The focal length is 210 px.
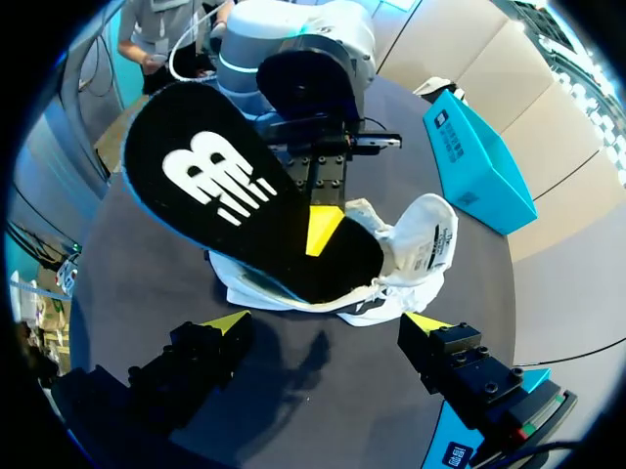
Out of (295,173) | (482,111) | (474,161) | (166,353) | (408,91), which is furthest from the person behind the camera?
(482,111)

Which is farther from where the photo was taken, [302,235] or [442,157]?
[442,157]

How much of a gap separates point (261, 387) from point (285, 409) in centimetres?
4.2

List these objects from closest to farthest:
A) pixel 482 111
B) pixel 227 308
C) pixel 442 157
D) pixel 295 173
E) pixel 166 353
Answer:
1. pixel 166 353
2. pixel 295 173
3. pixel 227 308
4. pixel 442 157
5. pixel 482 111

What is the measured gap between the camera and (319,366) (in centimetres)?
21.4

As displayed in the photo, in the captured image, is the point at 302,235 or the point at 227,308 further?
the point at 227,308

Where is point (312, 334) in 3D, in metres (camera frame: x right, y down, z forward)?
(-0.017, 0.112, 0.227)

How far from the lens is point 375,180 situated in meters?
0.348

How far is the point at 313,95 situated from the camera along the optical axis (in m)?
0.123

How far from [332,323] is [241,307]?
111mm

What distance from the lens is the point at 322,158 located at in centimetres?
15.3

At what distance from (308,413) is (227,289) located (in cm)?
18.4

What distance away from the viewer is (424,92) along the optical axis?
1.238 metres

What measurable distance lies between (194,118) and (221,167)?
2.3cm

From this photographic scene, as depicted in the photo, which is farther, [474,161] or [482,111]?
[482,111]

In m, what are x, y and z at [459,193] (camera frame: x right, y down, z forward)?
(0.284, -0.100, 0.370)

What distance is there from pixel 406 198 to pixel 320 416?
0.376 metres

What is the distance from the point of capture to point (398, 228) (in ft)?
0.577

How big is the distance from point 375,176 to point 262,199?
0.301 metres

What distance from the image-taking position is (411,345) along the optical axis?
0.086 m

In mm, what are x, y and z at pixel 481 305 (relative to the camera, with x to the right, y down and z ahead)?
(327, 138, 330)

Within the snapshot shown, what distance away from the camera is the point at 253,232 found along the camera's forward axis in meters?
0.091

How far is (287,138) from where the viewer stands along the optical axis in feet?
0.521
